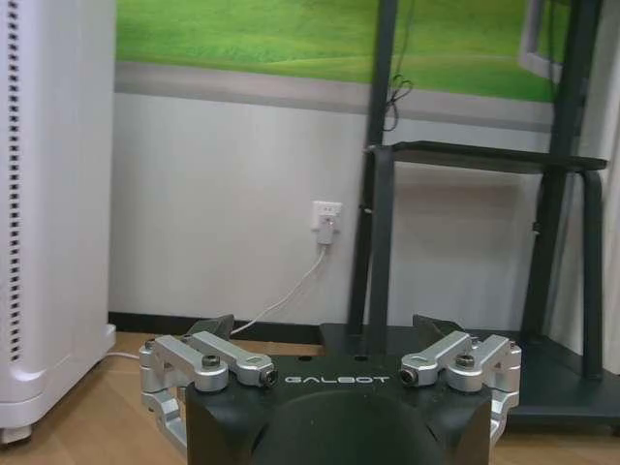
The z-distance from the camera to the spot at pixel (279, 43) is 103 cm.
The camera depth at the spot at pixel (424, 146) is 78 cm.
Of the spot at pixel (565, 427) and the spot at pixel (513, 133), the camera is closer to the spot at pixel (565, 427).
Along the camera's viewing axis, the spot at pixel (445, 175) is 110 cm out.
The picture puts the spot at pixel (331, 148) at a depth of 107 cm.
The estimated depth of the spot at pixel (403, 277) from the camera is 114 cm.
